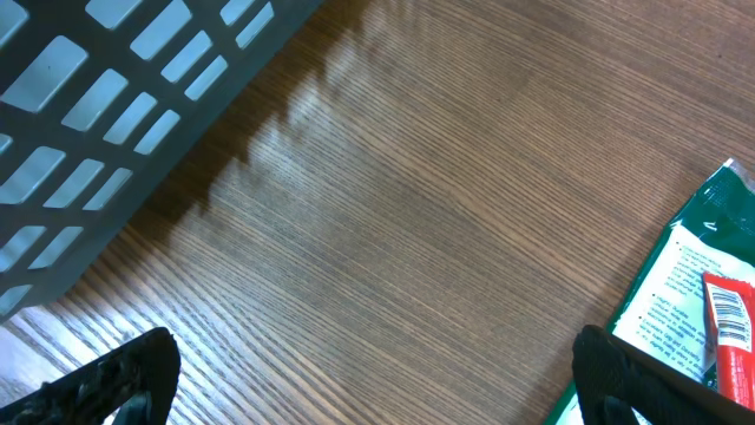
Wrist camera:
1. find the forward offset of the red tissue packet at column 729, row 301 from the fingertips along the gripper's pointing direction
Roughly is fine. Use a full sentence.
Along where the gripper points, the separation between its tips and the red tissue packet at column 729, row 301 is 3 inches.
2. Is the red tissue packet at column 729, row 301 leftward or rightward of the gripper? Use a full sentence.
With the gripper as reference, the red tissue packet at column 729, row 301 sits to the right.
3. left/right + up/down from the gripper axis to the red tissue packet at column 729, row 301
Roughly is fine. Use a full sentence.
The in-plane displacement from the gripper axis to the red tissue packet at column 729, row 301 amounts to 7 inches right and 2 inches down.
